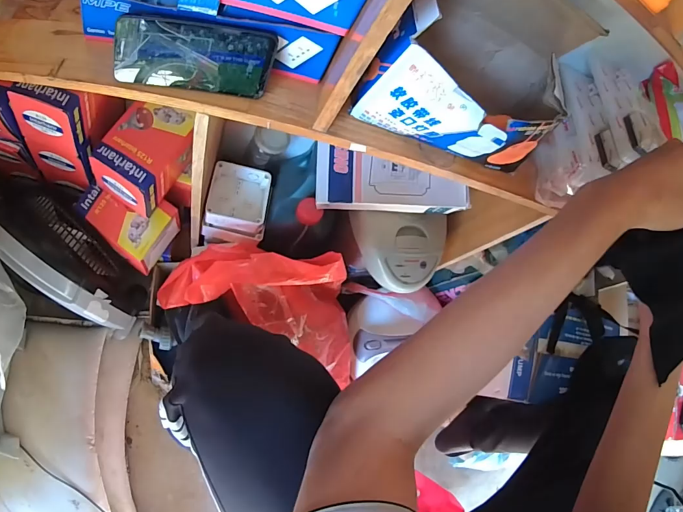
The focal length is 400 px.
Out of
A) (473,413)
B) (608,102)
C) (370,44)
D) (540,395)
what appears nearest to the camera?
(370,44)

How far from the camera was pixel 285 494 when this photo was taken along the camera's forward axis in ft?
0.747

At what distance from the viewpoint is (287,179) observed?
2.489ft

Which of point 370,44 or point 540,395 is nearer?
point 370,44

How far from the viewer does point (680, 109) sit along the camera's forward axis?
1.376 feet

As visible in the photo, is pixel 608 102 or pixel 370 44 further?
pixel 608 102

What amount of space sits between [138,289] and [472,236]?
716 millimetres

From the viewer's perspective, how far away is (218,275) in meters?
0.631

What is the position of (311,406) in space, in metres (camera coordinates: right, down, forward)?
(-0.022, 0.104, 0.263)

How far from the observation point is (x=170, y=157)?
58.2cm

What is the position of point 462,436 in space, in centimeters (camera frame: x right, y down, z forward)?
(25.7, 39.4, 77.6)

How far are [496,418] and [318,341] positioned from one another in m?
0.413

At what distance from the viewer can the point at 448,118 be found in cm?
36.4

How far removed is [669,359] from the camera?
0.259 metres

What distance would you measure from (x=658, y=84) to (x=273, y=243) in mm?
735

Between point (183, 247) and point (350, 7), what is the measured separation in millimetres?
597

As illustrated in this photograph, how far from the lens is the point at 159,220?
25.36 inches

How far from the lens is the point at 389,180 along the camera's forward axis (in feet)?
1.934

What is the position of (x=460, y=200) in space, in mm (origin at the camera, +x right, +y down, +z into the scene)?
(183, -85, 595)

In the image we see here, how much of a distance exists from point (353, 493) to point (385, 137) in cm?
36.4

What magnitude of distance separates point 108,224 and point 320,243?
402 mm

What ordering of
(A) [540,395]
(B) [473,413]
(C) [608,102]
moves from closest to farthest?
(C) [608,102], (A) [540,395], (B) [473,413]
